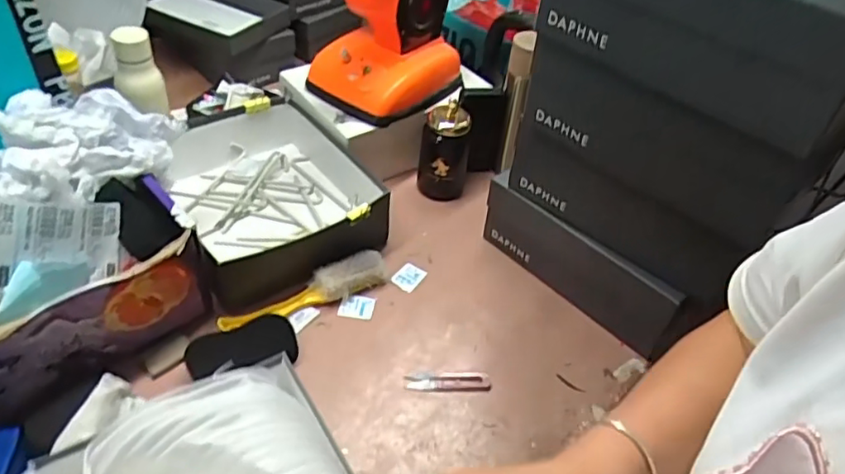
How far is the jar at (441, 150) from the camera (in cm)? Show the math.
Edge pixels: (450, 100), (439, 200)
True size across the line of sight ≈ 15.8 cm
Size in the image = √((450 - 439)² + (200 - 100)²) = 101 px
Focal length ≈ 610 px
Distance from the camera = focal length · true size / size in the image = 610 · 15.8 / 101 = 95.4 cm
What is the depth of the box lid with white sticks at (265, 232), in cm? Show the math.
Edge pixels: (204, 266), (389, 191)
True size across the line of sight ≈ 29.5 cm
Size in the image = √((389 - 204)² + (266 - 191)²) = 200 px
Distance from the camera = focal length · true size / size in the image = 610 · 29.5 / 200 = 90.0 cm
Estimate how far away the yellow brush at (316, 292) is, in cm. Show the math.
Edge pixels: (217, 327), (385, 263)
True size across the line of sight ≈ 23.7 cm
Size in the image = √((385 - 217)² + (327 - 263)²) = 180 px
Distance from the camera = focal length · true size / size in the image = 610 · 23.7 / 180 = 80.3 cm
